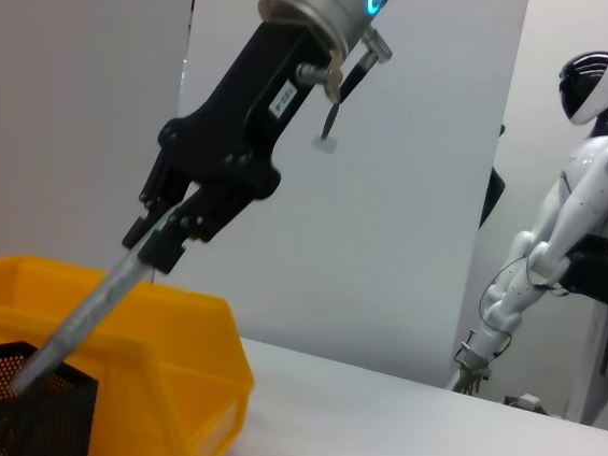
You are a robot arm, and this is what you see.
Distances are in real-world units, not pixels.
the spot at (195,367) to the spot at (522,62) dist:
2316 mm
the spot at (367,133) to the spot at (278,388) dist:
333 mm
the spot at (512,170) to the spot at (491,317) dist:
832 mm
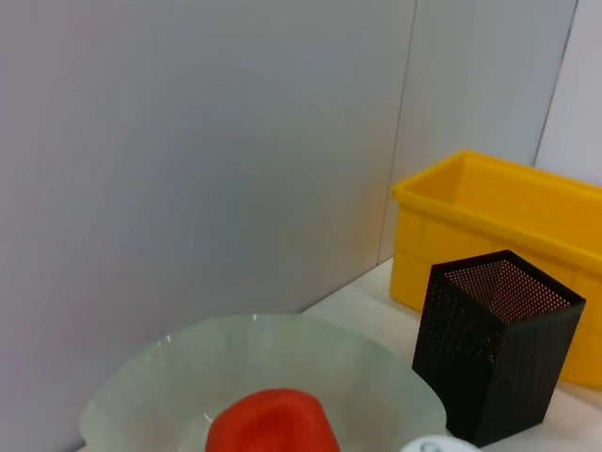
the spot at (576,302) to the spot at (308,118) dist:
226 mm
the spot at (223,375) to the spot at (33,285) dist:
151 mm
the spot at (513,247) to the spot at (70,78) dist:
330 mm
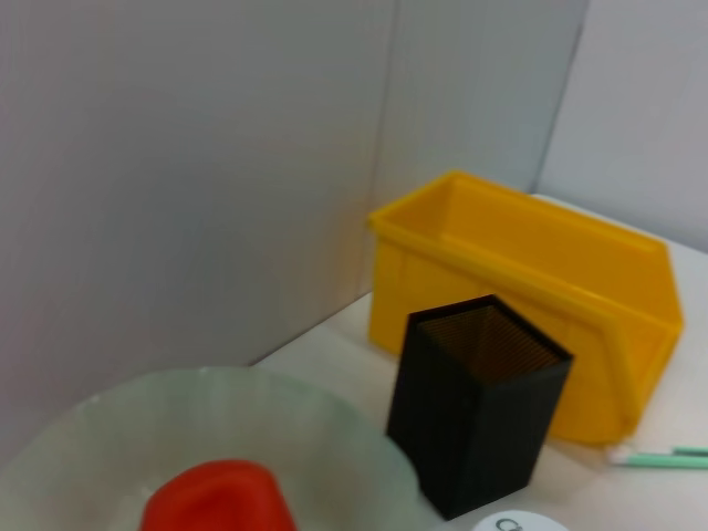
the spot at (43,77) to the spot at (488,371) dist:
318 mm
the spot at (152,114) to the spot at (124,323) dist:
124 mm
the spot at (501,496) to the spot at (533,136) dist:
515 mm
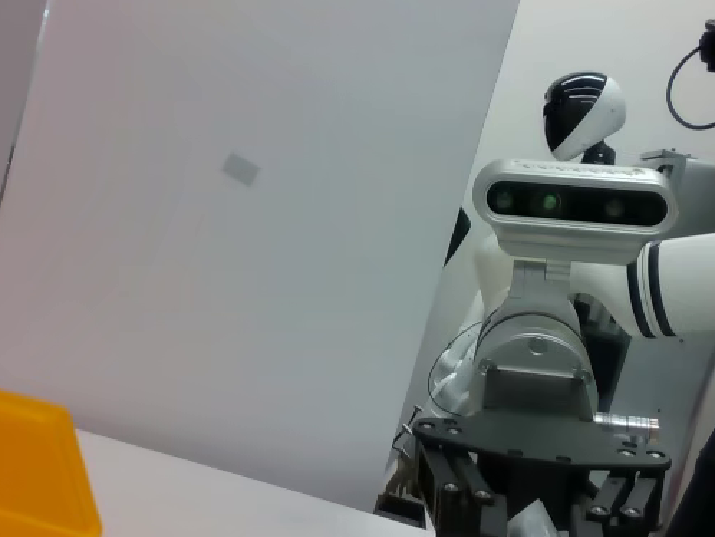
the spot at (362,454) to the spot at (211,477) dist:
145 mm
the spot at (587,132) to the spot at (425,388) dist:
1002 mm
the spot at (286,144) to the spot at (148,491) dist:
320 mm
